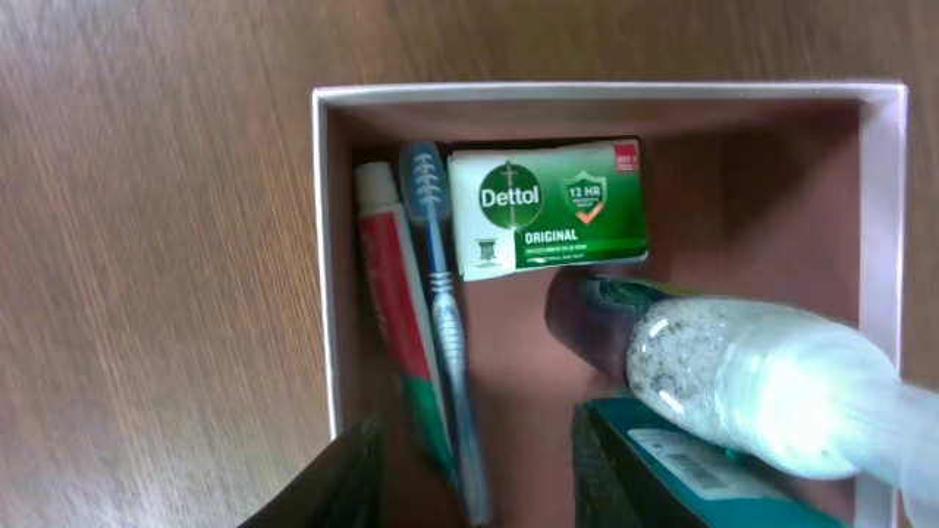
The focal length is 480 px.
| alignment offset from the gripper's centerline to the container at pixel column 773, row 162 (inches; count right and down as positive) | 5.2, -1.0 |
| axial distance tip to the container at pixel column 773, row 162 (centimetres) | 13.0 |
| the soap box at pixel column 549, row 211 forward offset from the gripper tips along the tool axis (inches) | 5.0 |
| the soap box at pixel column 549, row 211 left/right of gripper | right |
